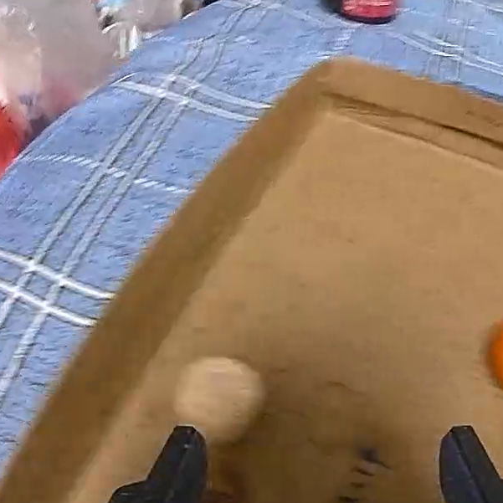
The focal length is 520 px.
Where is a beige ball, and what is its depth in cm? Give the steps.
Location: (222, 393)
Opposite edges: (181, 372), (253, 421)
Size in pixels = sqrt((253 - 181)**2 + (421 - 372)**2) = 87 px
True size ~ 2.9 cm
Depth = focal length * true size / size in pixels = 520 * 2.9 / 87 = 17.3 cm
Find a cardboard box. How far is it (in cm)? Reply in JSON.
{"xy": [356, 249], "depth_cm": 22.9}
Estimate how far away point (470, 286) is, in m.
0.222
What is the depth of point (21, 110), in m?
0.585
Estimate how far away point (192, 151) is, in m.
0.262
